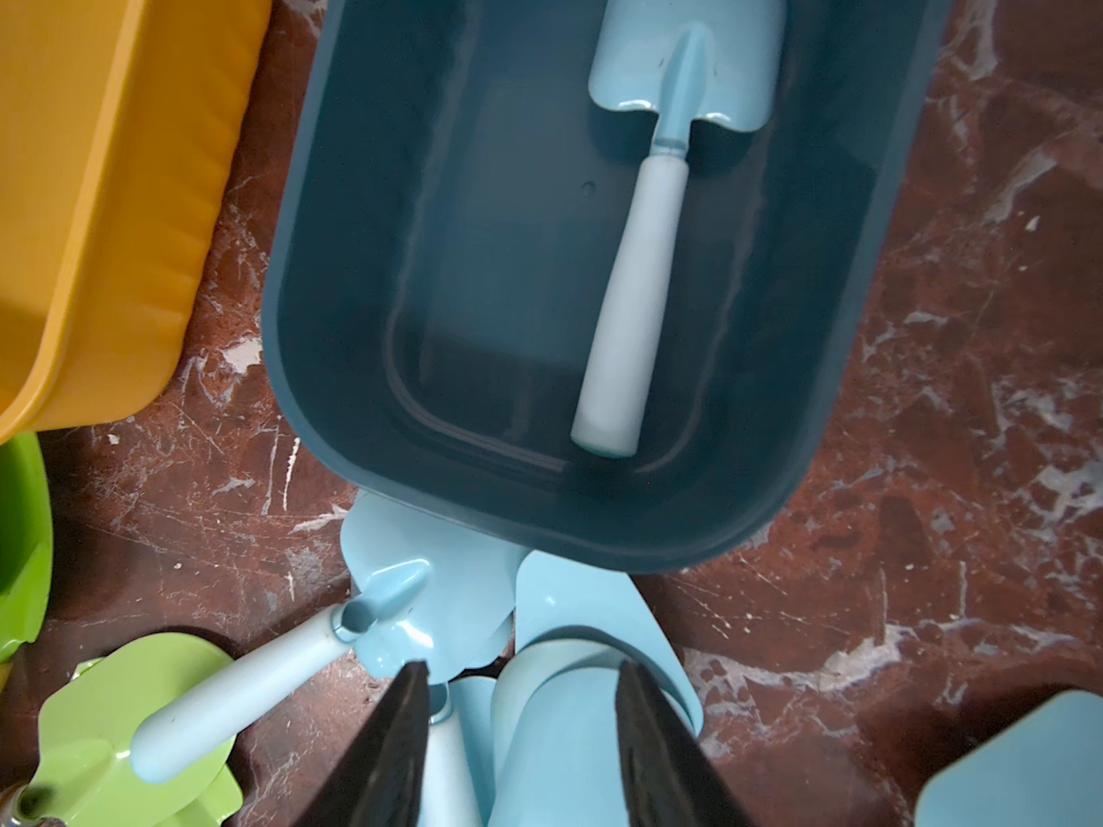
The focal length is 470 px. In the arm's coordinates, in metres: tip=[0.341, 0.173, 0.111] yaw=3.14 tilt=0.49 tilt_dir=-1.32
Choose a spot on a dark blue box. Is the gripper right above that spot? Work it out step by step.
Dark blue box: pixel (316, 287)
Spot straight below the gripper: (552, 561)
Error right in the image ≈ -0.078 m
Error up in the image ≈ 0.091 m
Image right, in the arm's axes = (cos(yaw), sin(yaw)) = (cos(3.14), sin(3.14)) = (-1.000, 0.002)
Image up, in the arm's axes = (-sin(yaw), cos(yaw)) = (-0.002, -1.000)
Move = error right × image right + error up × image up = -0.078 × (-1.000, 0.002) + 0.091 × (-0.002, -1.000) = (0.078, -0.091) m
Goal = tip + move = (0.341, 0.173) + (0.078, -0.091) = (0.419, 0.082) m
Length of the move = √(0.078² + (-0.091)²) = 0.120 m
Lined up (within 0.02 m)? 0.120 ≥ 0.02, so no
